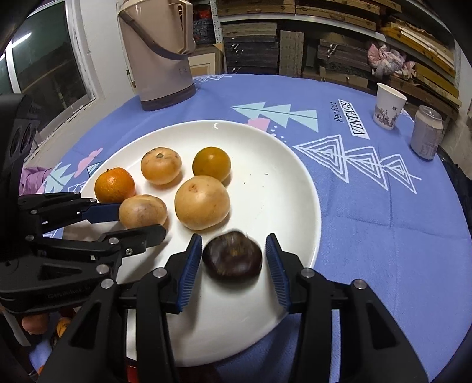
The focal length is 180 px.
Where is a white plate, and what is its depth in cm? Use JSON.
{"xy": [271, 188], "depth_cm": 17.1}
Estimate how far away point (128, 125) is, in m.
0.354
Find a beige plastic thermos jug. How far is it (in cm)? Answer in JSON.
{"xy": [153, 56], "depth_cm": 28.6}
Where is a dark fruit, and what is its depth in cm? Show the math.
Pixel: (232, 257)
Edges: (207, 268), (259, 247)
Size in the image = √((259 − 207)² + (268 − 247)²) = 56 px
Physical size ≈ 3.8 cm
Distance from the camera = focal length × physical size / size in the image = 180 × 3.8 / 56 = 12.2 cm
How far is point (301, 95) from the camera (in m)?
0.352
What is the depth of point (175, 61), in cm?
32.2
